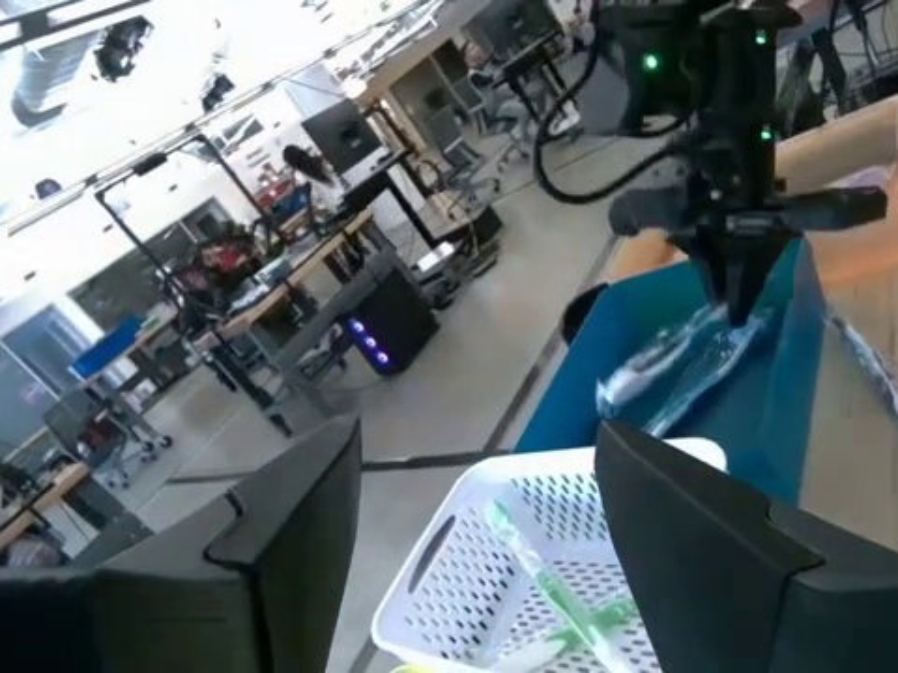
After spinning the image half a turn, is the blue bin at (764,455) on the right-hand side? No.
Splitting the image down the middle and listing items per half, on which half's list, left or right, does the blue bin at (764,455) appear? Right.
